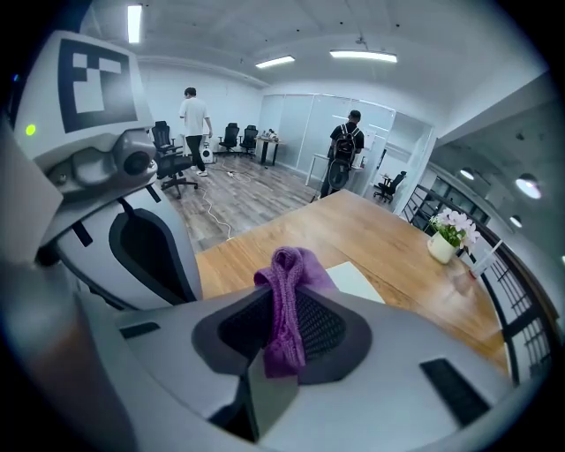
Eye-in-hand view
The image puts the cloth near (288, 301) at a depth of 0.09 m.
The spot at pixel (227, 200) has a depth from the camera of 1.75 m.
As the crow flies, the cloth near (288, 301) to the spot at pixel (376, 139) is 3.71 m.
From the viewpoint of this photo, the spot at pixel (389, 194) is 3.33 m away.
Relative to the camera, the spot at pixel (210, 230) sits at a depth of 1.22 m.
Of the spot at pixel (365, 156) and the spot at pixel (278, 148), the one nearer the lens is the spot at pixel (365, 156).
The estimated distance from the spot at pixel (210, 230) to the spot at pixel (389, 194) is 4.50 m.
